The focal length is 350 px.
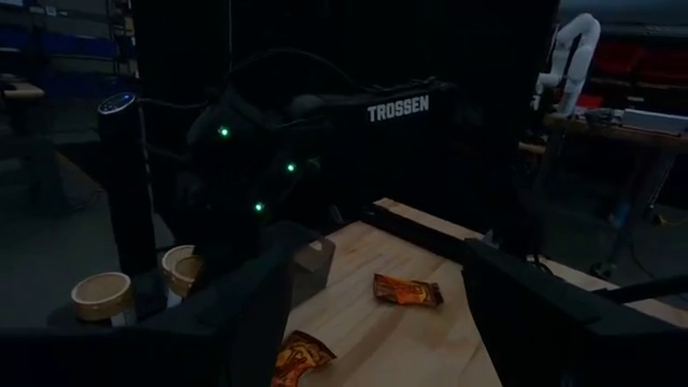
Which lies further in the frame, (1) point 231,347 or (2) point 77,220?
(2) point 77,220

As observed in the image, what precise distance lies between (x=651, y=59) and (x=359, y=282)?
3.705m

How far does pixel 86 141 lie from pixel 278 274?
411.9 centimetres

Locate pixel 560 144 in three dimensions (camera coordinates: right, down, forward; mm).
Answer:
(1406, -341, 2269)

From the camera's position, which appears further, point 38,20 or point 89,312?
point 38,20

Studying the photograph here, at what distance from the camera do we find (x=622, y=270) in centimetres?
224.1

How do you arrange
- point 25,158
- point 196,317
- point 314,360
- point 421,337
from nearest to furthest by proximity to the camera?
point 196,317
point 314,360
point 421,337
point 25,158

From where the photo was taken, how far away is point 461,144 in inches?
19.70

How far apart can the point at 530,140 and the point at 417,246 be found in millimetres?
2041

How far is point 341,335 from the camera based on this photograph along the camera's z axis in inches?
20.90

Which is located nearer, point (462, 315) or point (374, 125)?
point (374, 125)

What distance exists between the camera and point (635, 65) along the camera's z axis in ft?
9.795

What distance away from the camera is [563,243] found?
2.436 meters

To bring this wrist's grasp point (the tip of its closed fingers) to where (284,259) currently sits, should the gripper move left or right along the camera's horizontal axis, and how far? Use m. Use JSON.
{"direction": "left", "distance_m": 0.027}

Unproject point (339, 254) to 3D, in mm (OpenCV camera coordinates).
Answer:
(-16, 123, 743)

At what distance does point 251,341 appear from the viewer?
7.2cm

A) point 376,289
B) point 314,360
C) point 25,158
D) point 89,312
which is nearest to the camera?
point 89,312

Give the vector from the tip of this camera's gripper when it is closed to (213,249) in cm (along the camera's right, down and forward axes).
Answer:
(-14.5, 3.5, 24.2)

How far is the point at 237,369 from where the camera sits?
65mm

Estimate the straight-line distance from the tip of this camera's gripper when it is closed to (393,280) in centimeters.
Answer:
57.2

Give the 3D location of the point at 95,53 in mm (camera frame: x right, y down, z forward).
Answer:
(-2727, -1553, 3732)

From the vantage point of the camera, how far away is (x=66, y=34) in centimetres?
355.7

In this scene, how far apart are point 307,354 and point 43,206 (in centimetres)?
286.6

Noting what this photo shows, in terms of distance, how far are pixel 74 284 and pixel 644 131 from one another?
3.126 meters

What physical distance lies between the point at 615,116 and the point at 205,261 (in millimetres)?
2472

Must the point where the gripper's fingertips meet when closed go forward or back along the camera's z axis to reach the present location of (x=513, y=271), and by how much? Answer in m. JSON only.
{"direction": "back", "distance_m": 0.028}

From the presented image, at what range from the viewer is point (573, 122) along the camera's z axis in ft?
6.887
